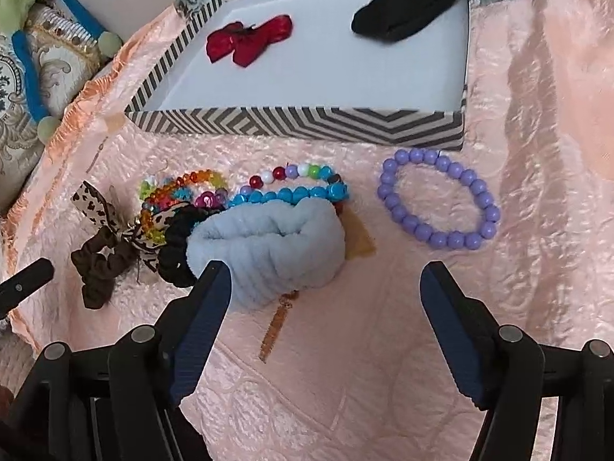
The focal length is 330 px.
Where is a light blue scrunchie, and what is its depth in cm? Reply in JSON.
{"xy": [277, 247], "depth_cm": 15.2}
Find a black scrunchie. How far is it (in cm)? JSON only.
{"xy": [173, 269], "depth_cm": 16.6}
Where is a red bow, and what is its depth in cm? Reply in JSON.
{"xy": [247, 42], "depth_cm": 32.6}
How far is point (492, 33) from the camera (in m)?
0.23
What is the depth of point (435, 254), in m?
0.16
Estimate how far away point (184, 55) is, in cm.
37.3
